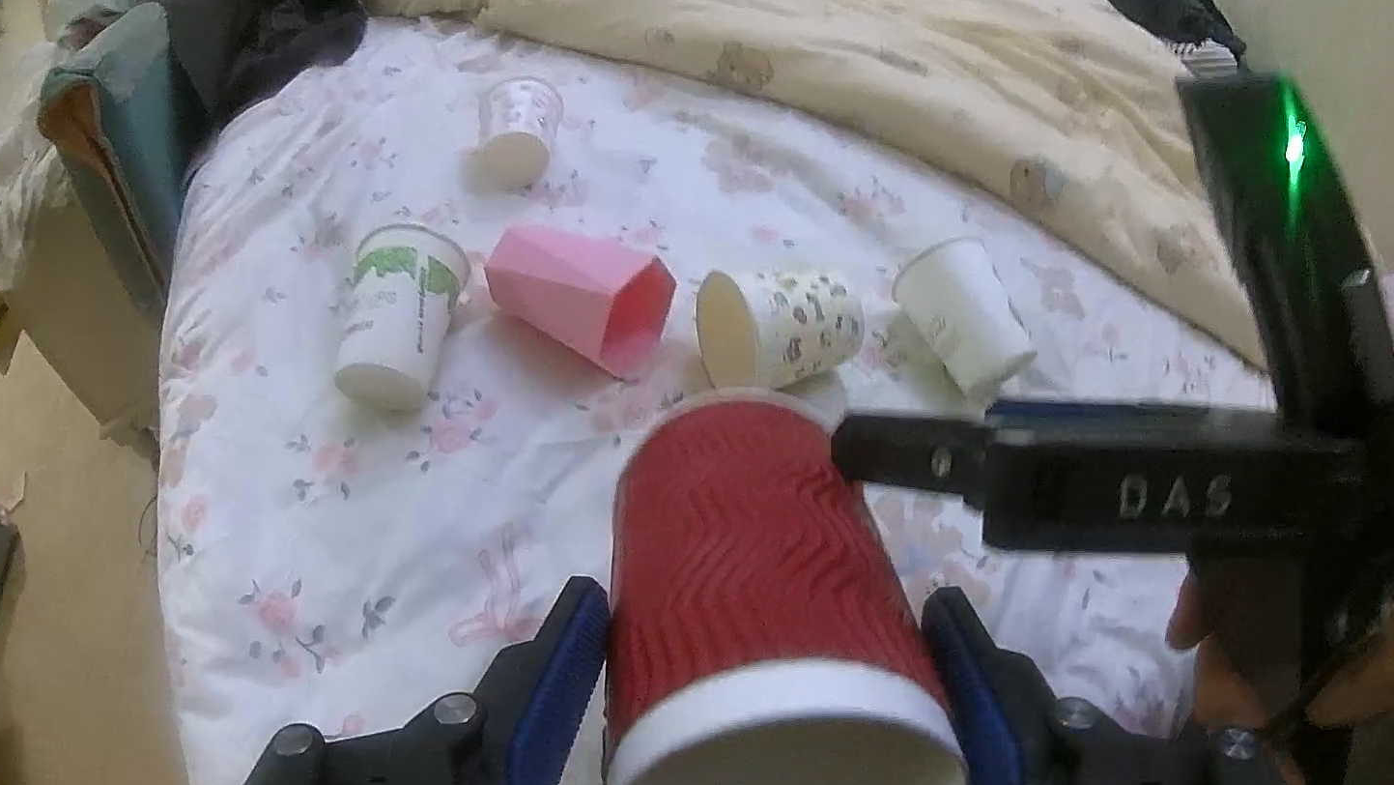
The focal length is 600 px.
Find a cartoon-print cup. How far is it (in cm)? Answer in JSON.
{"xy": [768, 329], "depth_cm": 27.3}
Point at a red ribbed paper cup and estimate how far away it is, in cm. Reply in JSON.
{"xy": [784, 757], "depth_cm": 7.6}
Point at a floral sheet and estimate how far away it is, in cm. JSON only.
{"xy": [350, 565], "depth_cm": 22.5}
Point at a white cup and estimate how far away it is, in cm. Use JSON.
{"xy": [409, 276], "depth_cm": 25.2}
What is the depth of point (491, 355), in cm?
30.5
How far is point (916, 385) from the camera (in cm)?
35.2
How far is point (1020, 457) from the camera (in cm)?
9.6
